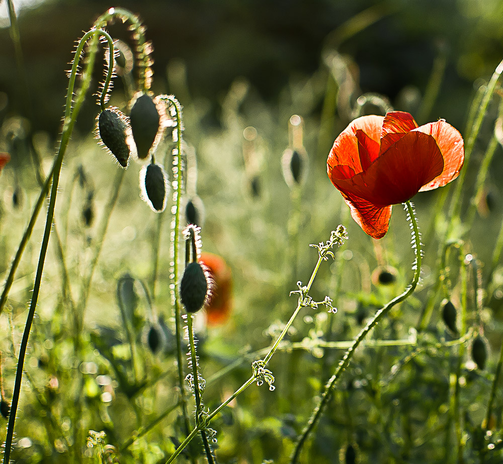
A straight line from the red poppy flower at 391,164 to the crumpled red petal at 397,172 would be 0.4 cm long.
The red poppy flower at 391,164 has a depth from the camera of 27.4 cm.
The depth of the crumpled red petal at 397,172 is 27.6 cm.
